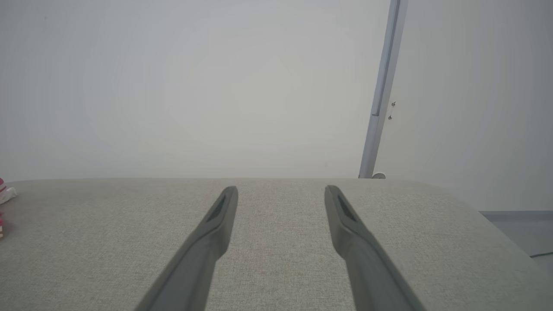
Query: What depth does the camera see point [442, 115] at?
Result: around 0.605m
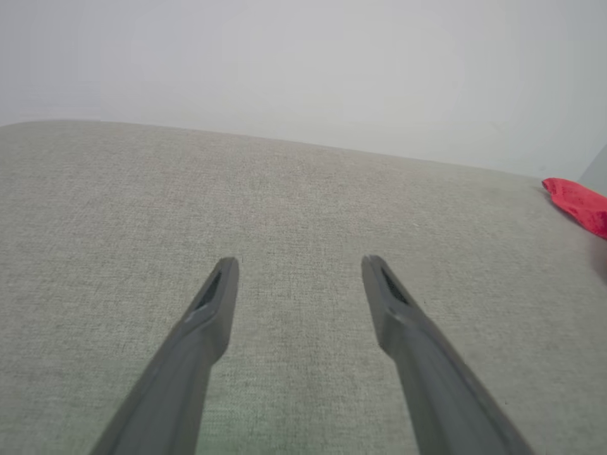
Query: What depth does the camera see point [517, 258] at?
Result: around 0.254m
